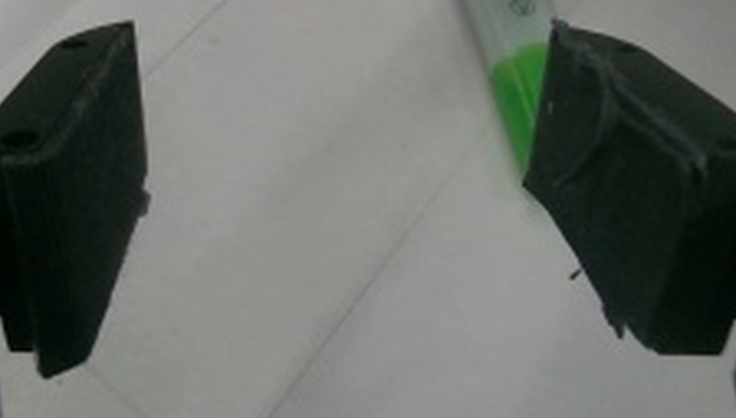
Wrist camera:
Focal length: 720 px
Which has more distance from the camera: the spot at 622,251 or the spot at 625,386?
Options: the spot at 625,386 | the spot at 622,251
the spot at 625,386

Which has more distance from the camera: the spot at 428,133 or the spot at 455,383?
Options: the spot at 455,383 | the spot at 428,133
the spot at 428,133

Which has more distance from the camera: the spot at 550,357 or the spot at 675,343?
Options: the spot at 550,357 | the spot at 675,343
the spot at 550,357

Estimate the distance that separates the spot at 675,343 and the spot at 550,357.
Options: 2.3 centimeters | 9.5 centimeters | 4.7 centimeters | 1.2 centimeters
9.5 centimeters

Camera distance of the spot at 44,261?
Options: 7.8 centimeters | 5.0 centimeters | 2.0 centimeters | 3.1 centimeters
7.8 centimeters

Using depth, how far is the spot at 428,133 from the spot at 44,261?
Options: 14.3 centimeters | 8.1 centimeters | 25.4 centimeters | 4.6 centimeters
14.3 centimeters

